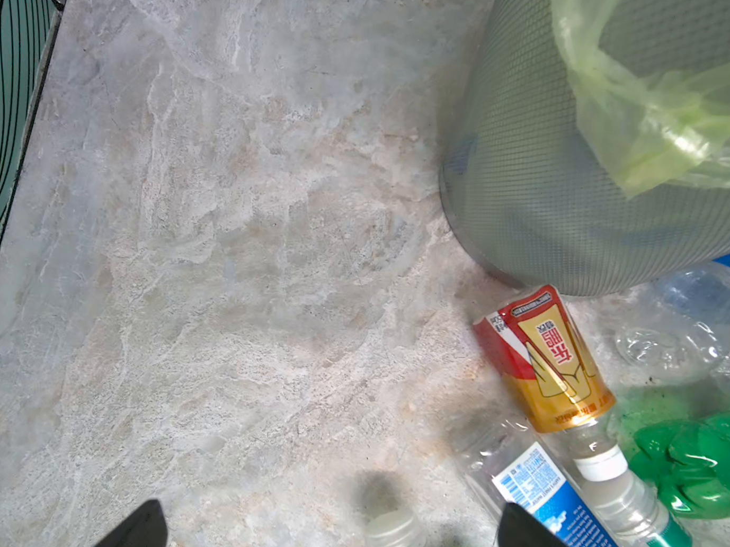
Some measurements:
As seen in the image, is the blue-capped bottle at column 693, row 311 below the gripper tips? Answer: No.
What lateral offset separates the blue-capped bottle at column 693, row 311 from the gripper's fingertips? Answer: 27.3 centimetres right or so.
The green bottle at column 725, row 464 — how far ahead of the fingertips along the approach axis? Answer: Around 10.5 centimetres to go.
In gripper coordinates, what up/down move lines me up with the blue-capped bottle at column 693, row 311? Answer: The TCP, moving up or down in the gripper frame to center on the blue-capped bottle at column 693, row 311, needs to go 3.0 centimetres down.
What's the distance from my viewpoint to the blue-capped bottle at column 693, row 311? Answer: The camera is 26.6 centimetres from the blue-capped bottle at column 693, row 311.
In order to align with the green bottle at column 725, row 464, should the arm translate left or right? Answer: right
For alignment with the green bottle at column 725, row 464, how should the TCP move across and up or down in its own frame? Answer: In gripper coordinates, pointing the fingers straight at the green bottle at column 725, row 464 calls for a shift of 26.3 centimetres right and 10.1 centimetres down.
